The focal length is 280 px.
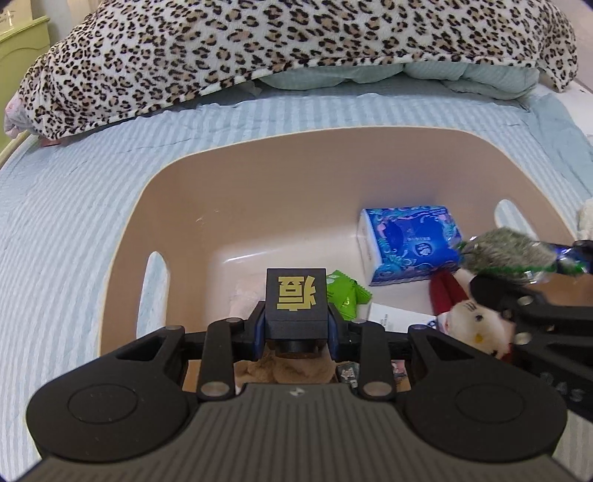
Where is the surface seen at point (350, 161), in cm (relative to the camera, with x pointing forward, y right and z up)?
(22.0, 4.2, 6.6)

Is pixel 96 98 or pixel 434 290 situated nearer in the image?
pixel 434 290

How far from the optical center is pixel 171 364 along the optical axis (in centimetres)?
7.1

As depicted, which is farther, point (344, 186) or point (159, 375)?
point (344, 186)

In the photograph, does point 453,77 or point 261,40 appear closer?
point 261,40

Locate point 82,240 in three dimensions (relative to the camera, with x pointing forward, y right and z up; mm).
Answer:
(286, -289, 1)

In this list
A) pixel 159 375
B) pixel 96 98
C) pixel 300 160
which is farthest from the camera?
pixel 96 98

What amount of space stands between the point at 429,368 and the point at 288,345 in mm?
76

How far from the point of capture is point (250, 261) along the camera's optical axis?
0.861 feet

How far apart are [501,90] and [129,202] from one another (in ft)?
2.566

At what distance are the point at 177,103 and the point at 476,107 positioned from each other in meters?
0.600

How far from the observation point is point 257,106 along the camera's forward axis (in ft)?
1.438

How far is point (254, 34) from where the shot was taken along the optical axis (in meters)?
0.368

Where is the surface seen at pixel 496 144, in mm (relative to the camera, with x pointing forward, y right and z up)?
(357, 331, 164)

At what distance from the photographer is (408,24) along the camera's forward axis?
1.122ft

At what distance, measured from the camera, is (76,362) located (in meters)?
0.192

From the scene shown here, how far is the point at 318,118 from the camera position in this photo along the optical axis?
0.410 meters

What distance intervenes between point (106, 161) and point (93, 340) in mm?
341

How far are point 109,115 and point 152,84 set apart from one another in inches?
5.54

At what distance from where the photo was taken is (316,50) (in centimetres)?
39.6

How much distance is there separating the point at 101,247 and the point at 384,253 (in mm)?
319

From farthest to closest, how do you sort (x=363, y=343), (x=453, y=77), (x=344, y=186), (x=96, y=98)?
1. (x=453, y=77)
2. (x=96, y=98)
3. (x=344, y=186)
4. (x=363, y=343)

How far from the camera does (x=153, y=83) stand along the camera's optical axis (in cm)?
41.5
